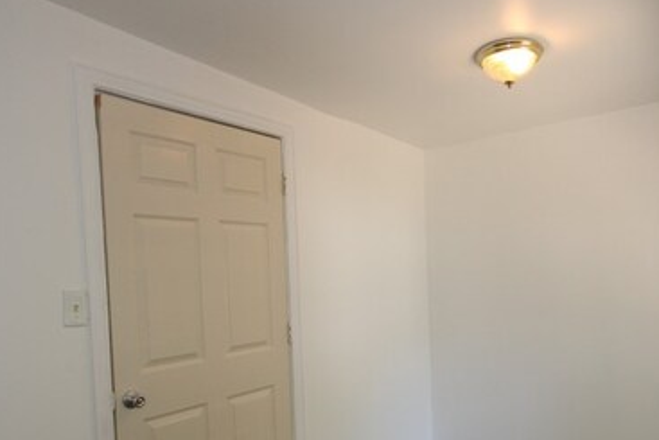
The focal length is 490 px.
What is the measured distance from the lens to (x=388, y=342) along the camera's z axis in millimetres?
3235

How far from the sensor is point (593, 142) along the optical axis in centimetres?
295

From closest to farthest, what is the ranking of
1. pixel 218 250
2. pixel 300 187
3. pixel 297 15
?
1. pixel 297 15
2. pixel 218 250
3. pixel 300 187

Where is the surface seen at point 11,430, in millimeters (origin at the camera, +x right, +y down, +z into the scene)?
(-999, 680, 1633)

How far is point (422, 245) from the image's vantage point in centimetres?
367

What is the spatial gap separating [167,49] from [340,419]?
82.5 inches

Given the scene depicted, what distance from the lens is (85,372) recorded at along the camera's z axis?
182 centimetres

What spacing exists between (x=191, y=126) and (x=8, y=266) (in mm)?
908

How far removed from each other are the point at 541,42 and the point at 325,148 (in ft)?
4.34

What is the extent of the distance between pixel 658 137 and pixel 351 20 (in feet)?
6.67

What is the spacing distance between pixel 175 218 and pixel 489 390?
8.01 ft

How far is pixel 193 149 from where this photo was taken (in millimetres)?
2267

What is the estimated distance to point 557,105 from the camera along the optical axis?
9.18 ft

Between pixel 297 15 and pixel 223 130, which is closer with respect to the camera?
pixel 297 15

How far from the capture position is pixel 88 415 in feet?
5.93

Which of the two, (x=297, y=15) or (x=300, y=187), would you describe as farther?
(x=300, y=187)

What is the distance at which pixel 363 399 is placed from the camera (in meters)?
2.97

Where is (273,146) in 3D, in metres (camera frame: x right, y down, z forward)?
(-0.26, -0.36, 2.62)

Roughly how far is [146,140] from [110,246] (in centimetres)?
46

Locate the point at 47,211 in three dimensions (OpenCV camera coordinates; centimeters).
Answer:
(-94, -2, 181)

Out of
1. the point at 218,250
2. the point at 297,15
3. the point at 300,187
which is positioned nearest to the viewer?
the point at 297,15

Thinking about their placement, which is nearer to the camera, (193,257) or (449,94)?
(193,257)

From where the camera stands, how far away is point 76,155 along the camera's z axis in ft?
6.26
